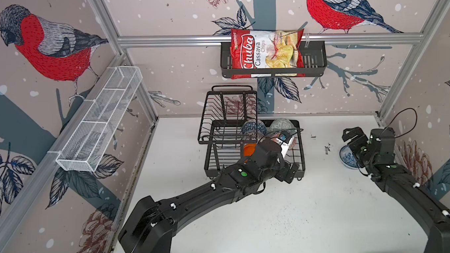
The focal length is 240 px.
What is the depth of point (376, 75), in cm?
112.1
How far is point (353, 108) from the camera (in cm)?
127.1
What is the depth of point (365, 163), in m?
0.729
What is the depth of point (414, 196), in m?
0.533
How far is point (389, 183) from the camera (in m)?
0.605
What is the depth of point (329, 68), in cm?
110.6
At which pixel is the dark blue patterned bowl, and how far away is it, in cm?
(254, 128), 114.0 cm
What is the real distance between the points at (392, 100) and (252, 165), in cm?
94.4
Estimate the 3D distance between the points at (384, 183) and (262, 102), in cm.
75.4
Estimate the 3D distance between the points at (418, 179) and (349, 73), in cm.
55.3
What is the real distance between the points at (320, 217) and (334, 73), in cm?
65.2
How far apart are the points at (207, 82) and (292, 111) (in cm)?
46.7
